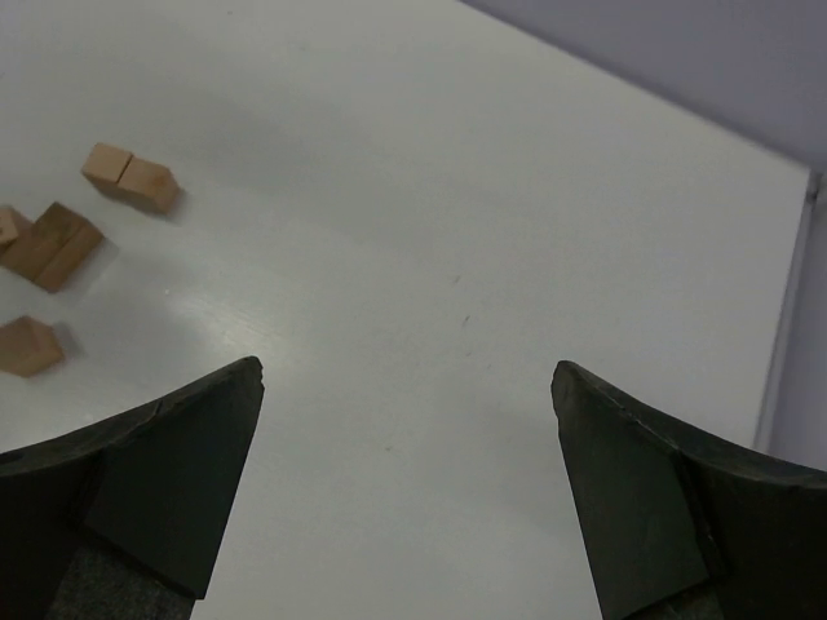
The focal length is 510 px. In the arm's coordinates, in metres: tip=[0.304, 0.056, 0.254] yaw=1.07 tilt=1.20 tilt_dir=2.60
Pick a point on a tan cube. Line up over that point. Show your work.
Tan cube: pixel (30, 348)
Where the gripper would land: (388, 435)
Gap right in the image ≈ -0.250 m
Gap up in the image ≈ 0.052 m
Image right, in the arm's axes = (cos(yaw), sin(yaw)) = (cos(1.07), sin(1.07)) = (0.480, 0.877)
Image up, in the arm's axes = (-sin(yaw), cos(yaw)) = (-0.877, 0.480)
Move = gap right × image right + gap up × image up = -0.250 × (0.480, 0.877) + 0.052 × (-0.877, 0.480) = (-0.166, -0.194) m
New position = tip + move = (0.304, 0.056) + (-0.166, -0.194) = (0.138, -0.138) m
Distance to move = √((-0.166)² + (-0.194)²) = 0.255 m
Lined up before the move (within 0.02 m)? 0.255 ≥ 0.02, so no
